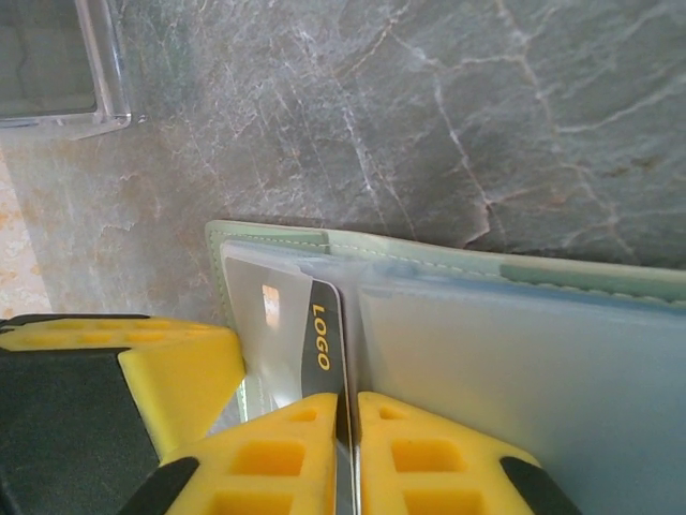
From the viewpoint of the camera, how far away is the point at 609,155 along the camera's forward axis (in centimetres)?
5.4

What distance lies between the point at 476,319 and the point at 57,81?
0.578ft

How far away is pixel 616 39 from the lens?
51mm

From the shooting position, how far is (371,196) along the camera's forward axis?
85 millimetres

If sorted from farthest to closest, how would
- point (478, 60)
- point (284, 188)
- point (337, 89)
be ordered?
point (284, 188)
point (337, 89)
point (478, 60)

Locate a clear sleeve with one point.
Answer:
[515, 376]

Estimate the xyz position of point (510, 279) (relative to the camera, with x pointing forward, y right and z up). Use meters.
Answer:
(0.066, 0.026, -0.004)

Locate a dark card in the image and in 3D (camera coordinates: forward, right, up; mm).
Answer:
(322, 341), at (95, -6, -20)

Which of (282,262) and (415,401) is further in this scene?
(282,262)

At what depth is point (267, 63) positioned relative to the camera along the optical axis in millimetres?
98

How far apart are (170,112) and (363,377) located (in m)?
0.109

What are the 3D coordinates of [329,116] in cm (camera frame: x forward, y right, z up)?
(8.8, -0.4, 2.9)

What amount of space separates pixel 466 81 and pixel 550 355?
0.043m

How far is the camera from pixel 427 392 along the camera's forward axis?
7.8cm

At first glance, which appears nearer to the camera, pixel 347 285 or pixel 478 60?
pixel 478 60

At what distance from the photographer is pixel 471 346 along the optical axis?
6.8cm

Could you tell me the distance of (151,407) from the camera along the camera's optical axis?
10.3 cm

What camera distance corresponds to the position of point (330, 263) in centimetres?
9.1

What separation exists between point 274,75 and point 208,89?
0.105ft
